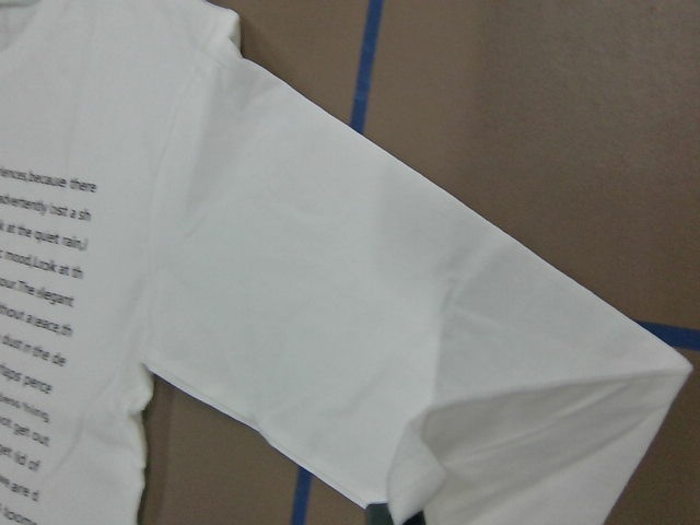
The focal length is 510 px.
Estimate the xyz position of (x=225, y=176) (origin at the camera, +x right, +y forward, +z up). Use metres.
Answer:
(-0.086, 0.348, 0.058)

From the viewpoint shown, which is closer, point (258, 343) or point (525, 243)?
point (525, 243)

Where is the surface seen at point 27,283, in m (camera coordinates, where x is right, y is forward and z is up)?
(-0.262, 0.409, -0.019)

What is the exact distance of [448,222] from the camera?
29.0 centimetres

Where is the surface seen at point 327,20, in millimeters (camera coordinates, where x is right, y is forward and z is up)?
(-15, 328, 156)

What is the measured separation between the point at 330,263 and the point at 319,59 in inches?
5.25

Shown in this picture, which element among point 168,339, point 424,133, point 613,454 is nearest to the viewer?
point 613,454

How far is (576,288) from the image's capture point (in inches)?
10.35

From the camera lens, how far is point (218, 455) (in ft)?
1.095

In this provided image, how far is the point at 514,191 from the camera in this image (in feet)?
0.912

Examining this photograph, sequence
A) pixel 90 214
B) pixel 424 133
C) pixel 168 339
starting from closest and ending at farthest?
pixel 424 133 → pixel 168 339 → pixel 90 214

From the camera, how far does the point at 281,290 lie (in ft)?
1.069

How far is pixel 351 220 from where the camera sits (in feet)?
1.023

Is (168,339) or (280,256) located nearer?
(280,256)

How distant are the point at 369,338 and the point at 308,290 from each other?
0.049 metres

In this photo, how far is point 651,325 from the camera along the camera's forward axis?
0.819 feet

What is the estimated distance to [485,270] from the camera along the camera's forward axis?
0.921 feet

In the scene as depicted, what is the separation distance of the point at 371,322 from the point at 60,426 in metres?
0.261

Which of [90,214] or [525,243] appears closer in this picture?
[525,243]

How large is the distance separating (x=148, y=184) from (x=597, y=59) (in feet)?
0.992

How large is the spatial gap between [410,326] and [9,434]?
0.342 meters

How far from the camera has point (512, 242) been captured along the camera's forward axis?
0.276 metres

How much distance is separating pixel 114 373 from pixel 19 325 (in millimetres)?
109
